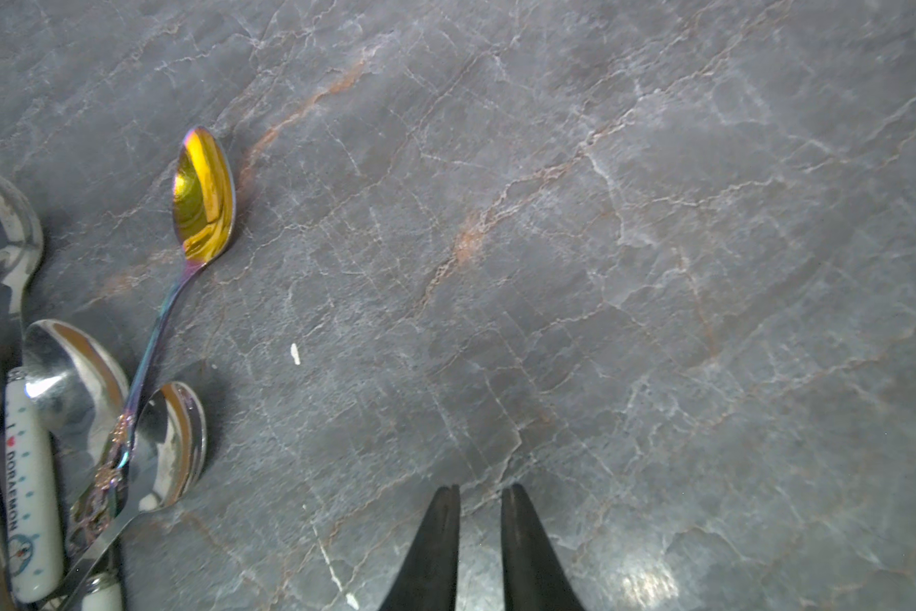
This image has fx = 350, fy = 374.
How far to go forward till I'm level with the rainbow spoon at column 203, row 197?
Answer:
Approximately 9 cm
Up or down, in the image from the gripper's camera, to point the fingers at the rainbow spoon at column 203, row 197?
Answer:
Up
Which direction and how far sideways to align the fingertips with the rainbow spoon at column 203, row 197?
Answer:
12 cm to the left
